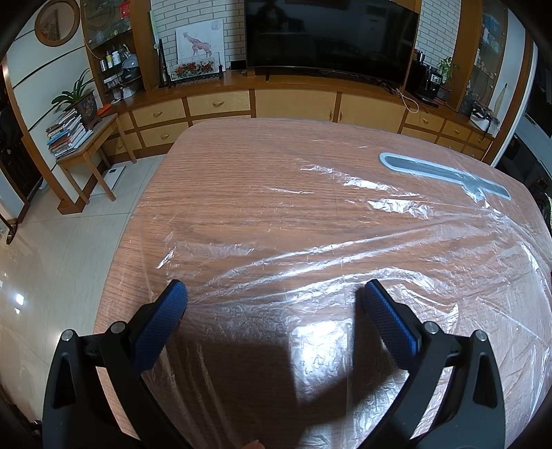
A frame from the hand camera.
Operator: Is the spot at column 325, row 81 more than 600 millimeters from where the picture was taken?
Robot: Yes
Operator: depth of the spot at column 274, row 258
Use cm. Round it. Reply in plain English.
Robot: The distance from the camera to the spot at column 274, row 258 is 12 centimeters.
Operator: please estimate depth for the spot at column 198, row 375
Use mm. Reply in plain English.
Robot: The spot at column 198, row 375 sits 82 millimeters from the camera.
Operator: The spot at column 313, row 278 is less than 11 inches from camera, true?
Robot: Yes
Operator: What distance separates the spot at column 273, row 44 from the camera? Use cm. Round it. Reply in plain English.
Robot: The spot at column 273, row 44 lies at roughly 99 centimeters from the camera.
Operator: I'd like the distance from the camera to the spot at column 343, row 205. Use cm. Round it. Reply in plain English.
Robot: Looking through the camera, the spot at column 343, row 205 is about 14 centimeters away.
